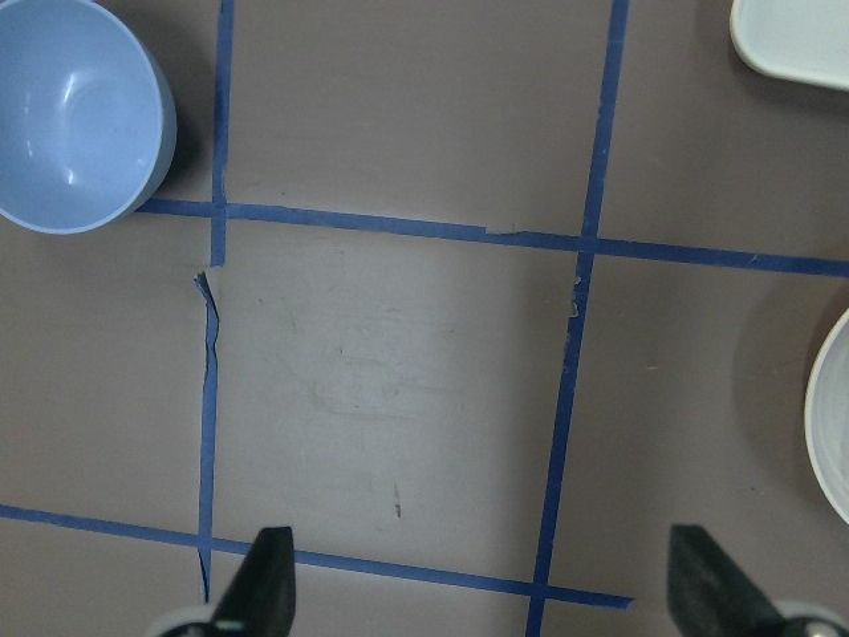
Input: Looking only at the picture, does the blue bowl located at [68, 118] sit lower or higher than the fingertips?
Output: Higher
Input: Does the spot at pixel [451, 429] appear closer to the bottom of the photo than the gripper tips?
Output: No
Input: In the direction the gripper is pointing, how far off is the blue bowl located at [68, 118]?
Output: Approximately 25.7 cm
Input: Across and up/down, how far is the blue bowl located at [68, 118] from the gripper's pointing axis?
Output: Left 24.8 cm, then up 16.1 cm
